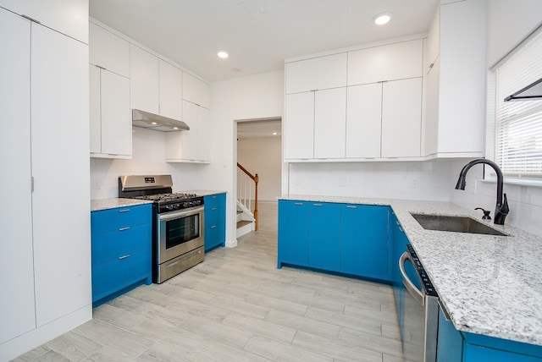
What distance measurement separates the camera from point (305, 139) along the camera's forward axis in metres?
3.28

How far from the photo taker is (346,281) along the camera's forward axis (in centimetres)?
287

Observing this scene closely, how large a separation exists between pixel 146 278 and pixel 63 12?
2.56 meters

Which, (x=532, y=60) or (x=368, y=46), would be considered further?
(x=368, y=46)

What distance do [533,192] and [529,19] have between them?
1.05 metres

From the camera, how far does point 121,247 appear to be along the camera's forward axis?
2434mm

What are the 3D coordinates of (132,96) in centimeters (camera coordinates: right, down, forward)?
(-164, -100, 288)

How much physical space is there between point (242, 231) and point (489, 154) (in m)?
3.89

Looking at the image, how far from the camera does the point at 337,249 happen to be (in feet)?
9.62

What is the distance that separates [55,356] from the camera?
168 centimetres

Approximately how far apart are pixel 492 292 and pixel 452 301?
167 millimetres

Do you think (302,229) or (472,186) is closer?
(472,186)

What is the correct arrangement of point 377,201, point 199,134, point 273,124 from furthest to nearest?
1. point 273,124
2. point 199,134
3. point 377,201

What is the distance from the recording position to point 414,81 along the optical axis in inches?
109

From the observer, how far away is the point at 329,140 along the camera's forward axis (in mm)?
3148

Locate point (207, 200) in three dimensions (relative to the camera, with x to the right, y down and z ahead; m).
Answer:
(-0.96, 0.29, 3.67)

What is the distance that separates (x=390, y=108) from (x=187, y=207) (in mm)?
2771

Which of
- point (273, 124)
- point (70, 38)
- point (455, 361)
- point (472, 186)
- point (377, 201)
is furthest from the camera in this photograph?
point (273, 124)

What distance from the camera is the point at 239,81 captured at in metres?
4.03

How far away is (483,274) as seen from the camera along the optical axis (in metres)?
0.87

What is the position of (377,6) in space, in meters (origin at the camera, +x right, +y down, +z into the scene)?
(0.98, -1.61, 2.25)

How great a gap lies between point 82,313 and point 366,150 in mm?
3262

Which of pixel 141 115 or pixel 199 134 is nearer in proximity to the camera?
pixel 141 115
